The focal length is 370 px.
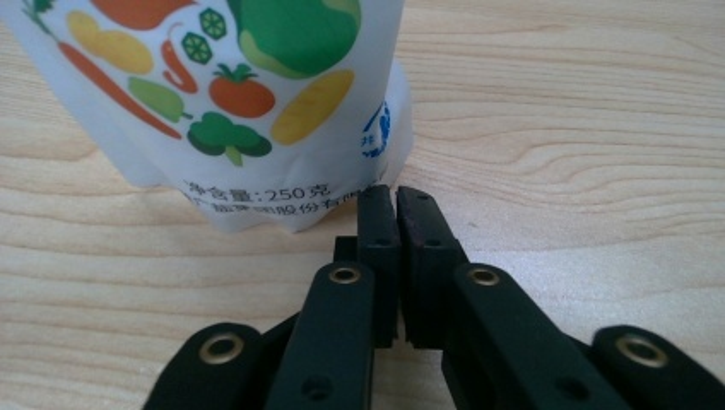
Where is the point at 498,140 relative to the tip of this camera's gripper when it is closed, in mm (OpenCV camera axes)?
(39, -29, 18)

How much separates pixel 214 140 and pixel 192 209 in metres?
0.057

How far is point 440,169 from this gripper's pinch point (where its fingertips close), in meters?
0.028

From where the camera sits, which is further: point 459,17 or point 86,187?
point 459,17

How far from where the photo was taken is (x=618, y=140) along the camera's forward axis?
0.128m

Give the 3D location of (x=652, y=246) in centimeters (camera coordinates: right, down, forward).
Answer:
(8.5, 1.2, 10.8)

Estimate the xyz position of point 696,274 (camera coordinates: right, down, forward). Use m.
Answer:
(0.094, 0.019, 0.103)

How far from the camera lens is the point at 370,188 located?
0.310 ft

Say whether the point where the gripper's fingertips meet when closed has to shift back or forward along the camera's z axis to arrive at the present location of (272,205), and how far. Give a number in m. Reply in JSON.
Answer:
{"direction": "back", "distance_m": 0.019}

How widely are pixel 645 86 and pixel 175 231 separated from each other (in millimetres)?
177

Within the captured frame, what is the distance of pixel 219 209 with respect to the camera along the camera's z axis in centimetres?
9.8

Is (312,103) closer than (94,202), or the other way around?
(312,103)

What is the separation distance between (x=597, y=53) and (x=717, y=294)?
0.100 meters

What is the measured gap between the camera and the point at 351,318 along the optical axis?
0.197 ft

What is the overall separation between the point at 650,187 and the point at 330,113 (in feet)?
0.362

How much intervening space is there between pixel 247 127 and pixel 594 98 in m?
0.131

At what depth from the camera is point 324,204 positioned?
0.082 meters

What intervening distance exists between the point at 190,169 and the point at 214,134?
1.7 cm

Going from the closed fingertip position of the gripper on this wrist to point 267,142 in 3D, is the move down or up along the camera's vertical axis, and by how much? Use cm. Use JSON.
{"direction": "up", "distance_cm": 1.9}

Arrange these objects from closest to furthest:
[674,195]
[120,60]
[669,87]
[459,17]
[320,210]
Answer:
[120,60], [320,210], [674,195], [669,87], [459,17]

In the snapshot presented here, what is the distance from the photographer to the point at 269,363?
0.062 m

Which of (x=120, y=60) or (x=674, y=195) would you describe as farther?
(x=674, y=195)

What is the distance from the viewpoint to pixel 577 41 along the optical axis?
155 mm

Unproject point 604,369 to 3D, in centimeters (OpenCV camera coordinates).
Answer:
(3.7, 2.5, 5.6)

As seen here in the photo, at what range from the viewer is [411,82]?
0.147 metres

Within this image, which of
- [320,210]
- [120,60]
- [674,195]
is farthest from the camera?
[674,195]

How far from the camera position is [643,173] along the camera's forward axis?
121 mm
